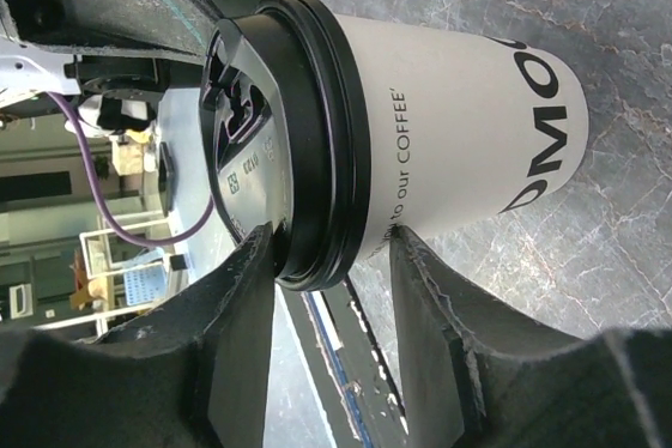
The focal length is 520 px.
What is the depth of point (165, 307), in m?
0.088
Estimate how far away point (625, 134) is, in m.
0.174
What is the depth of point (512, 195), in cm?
17.1
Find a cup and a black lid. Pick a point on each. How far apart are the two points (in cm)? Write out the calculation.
Cup: pixel (385, 125), depth ≈ 13.3 cm
Black lid: pixel (283, 109), depth ≈ 12.5 cm
Difference across the image ≈ 2.5 cm
Depth difference = 13.3 - 12.5 = 0.8 cm
Straight-line distance = √(difference across the image² + depth difference²) = √(2.5² + 0.8²) = 2.6 cm
